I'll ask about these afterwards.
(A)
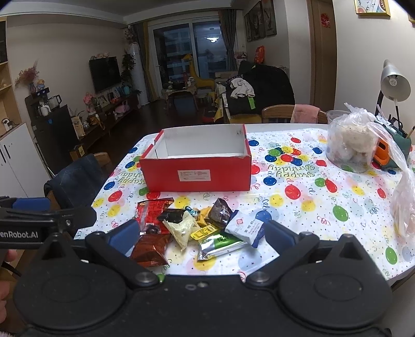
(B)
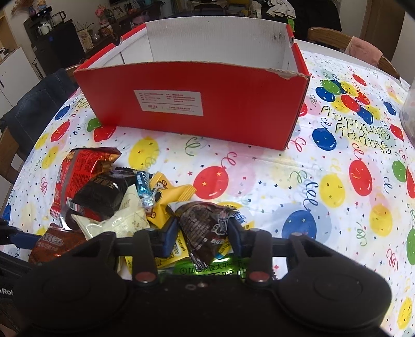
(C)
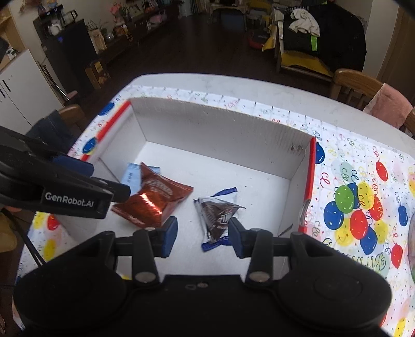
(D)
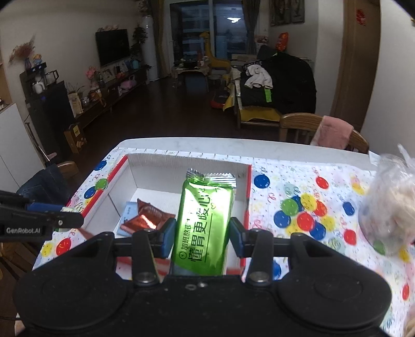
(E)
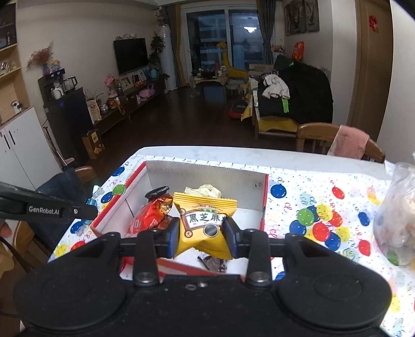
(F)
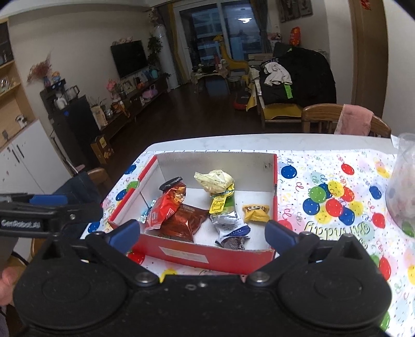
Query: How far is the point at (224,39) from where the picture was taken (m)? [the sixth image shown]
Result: 3.84
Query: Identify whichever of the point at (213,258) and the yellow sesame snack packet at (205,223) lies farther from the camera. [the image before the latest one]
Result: point at (213,258)
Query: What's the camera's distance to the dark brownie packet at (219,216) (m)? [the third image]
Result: 0.23
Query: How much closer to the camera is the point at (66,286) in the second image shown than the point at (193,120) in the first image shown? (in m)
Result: 3.14
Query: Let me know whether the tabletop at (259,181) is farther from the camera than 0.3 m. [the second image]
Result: nope
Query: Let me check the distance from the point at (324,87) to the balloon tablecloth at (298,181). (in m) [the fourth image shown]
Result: 1.91
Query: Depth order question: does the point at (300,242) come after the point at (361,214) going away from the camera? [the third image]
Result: nope
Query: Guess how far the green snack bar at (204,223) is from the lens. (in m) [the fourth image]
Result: 0.14
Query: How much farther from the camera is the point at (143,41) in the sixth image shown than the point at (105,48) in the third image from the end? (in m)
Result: 0.83
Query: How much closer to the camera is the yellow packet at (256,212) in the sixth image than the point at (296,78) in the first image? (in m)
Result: 1.61
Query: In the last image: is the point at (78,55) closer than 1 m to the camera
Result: nope
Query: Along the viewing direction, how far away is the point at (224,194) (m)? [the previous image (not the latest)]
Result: 0.43
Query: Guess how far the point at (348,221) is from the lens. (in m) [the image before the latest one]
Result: 0.36
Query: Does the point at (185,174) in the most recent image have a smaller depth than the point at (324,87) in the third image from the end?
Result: yep
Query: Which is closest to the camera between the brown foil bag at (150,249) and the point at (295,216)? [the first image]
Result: brown foil bag at (150,249)
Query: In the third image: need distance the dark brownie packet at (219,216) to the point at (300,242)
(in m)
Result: 0.15
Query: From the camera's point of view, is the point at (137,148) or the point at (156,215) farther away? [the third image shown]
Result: point at (137,148)
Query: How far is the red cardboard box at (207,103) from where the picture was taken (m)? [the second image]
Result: 0.19
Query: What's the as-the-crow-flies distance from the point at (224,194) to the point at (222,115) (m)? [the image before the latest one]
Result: 2.59
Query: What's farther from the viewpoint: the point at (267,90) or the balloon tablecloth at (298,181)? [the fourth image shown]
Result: point at (267,90)
